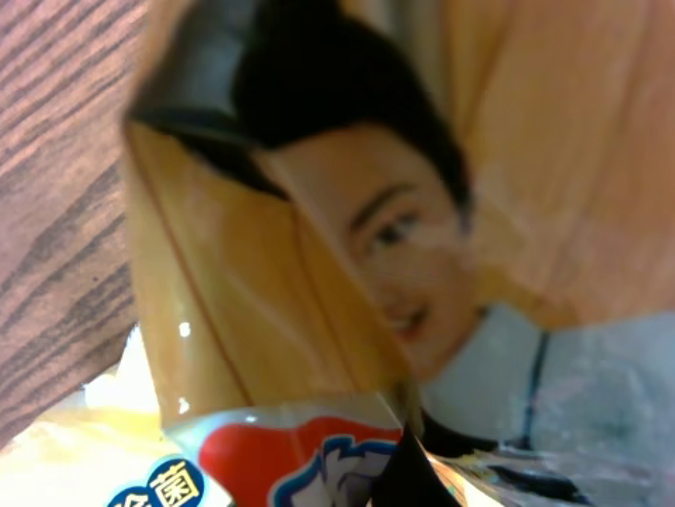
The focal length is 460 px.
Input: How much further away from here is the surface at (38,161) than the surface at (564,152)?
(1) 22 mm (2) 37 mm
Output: (2) 37 mm
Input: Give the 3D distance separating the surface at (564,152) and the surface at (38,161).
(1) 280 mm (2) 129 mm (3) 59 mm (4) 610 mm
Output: (2) 129 mm
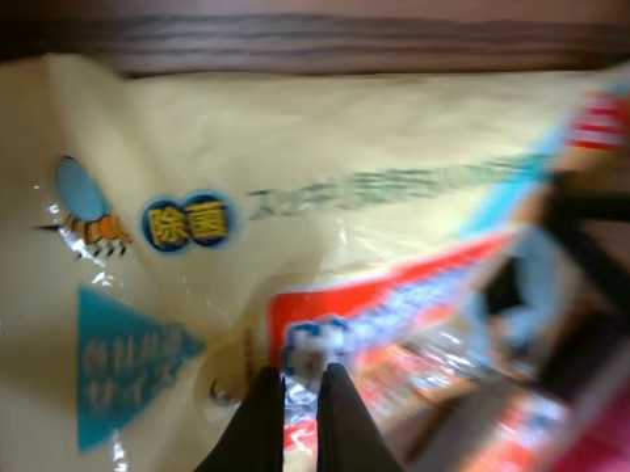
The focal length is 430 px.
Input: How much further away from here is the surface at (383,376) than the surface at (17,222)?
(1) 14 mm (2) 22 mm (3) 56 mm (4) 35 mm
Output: (3) 56 mm
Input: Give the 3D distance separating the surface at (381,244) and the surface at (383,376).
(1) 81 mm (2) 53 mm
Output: (2) 53 mm
